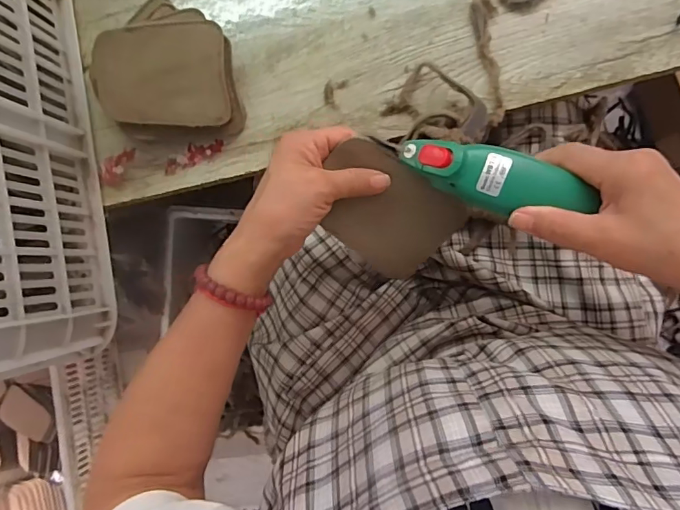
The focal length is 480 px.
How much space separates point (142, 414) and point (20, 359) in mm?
150

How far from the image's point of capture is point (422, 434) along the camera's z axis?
0.244m

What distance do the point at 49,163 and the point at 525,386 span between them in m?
0.446

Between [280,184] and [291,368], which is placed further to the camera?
[291,368]

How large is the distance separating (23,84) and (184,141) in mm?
142

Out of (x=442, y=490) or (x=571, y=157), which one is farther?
(x=571, y=157)

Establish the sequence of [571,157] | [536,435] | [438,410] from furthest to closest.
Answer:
1. [571,157]
2. [438,410]
3. [536,435]

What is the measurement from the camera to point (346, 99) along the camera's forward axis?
1.507 ft

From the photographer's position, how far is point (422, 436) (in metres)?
0.242

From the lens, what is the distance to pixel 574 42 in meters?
0.422

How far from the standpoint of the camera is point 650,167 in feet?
0.916

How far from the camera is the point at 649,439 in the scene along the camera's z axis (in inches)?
9.12

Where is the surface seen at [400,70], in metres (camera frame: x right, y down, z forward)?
(0.057, -0.172, 0.453)

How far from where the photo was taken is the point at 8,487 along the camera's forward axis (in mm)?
1211

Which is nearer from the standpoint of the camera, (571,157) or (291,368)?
(571,157)

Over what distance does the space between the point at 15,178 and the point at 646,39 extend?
55.7cm

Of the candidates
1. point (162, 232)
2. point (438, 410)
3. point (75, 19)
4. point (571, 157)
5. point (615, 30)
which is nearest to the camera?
point (438, 410)

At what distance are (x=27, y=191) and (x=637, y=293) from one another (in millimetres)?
569

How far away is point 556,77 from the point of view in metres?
0.424

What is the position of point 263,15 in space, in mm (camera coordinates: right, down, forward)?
(-74, -233, 476)

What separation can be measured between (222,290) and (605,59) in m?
0.381

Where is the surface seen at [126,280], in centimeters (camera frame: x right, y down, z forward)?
(-36.9, 4.5, 83.2)

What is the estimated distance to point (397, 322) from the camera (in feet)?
1.608
